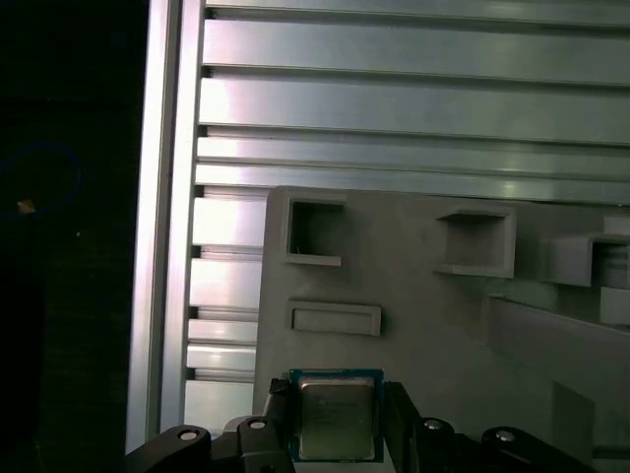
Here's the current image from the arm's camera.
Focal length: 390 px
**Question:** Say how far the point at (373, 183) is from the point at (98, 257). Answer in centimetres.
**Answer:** 106.9

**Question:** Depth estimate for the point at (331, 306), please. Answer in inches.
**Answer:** 9.3

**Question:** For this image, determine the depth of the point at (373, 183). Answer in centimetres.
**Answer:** 25.5

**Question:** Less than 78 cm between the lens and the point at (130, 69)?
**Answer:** no

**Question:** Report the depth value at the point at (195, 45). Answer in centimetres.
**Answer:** 25.7

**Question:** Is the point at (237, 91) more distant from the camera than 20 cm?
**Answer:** yes

